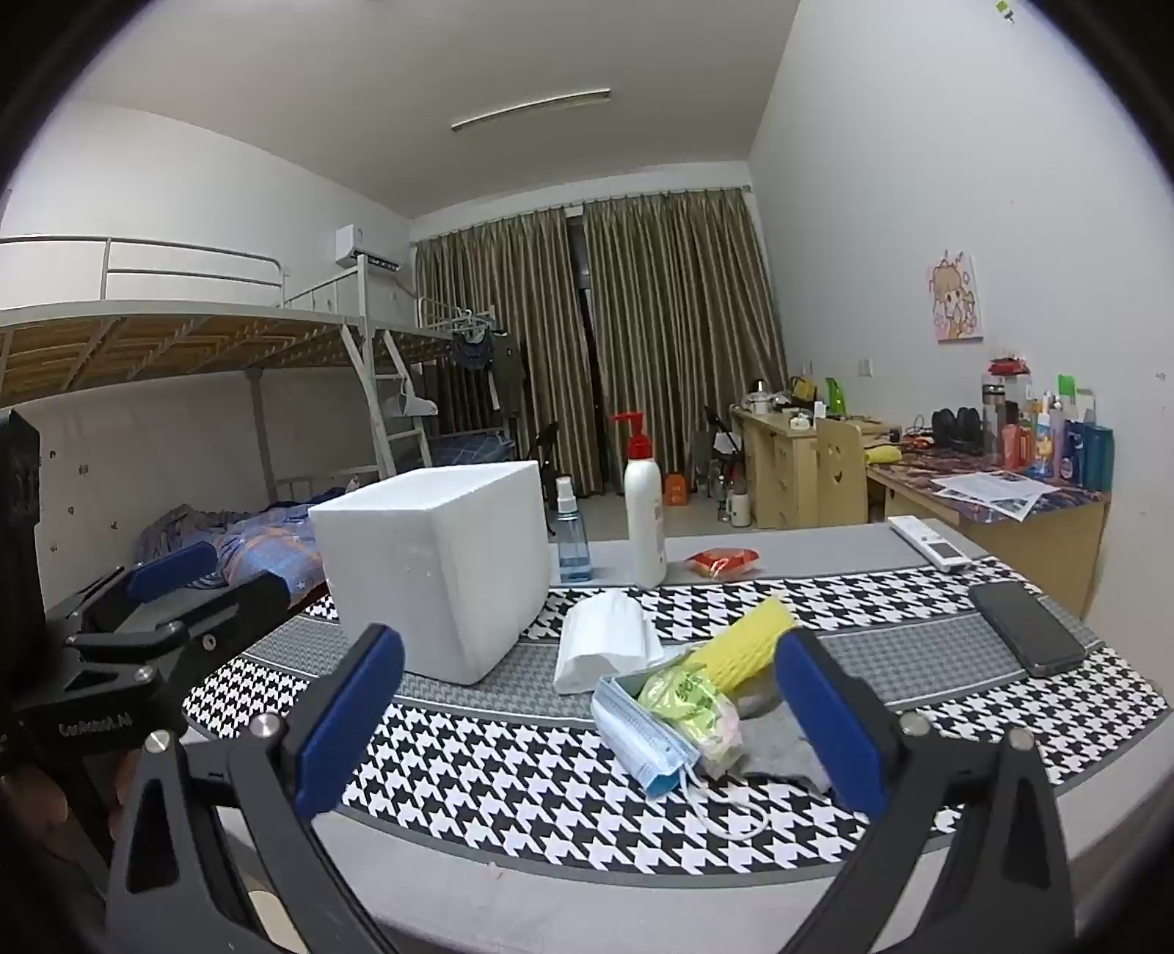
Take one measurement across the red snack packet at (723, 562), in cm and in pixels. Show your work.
Physical size ≈ 7.8 cm
Edge pixels: (690, 563), (755, 562)
Size in pixels = √((755 - 690)² + (563 - 562)²) = 65 px
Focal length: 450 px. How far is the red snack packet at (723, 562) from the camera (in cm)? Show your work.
Distance from the camera = focal length × physical size / size in pixels = 450 × 7.8 / 65 = 54.0 cm
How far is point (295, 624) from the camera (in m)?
0.48
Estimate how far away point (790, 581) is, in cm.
47.2
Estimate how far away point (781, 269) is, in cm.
309.1
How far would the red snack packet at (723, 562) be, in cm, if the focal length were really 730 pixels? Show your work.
Distance from the camera = focal length × physical size / size in pixels = 730 × 7.8 / 65 = 87.6 cm
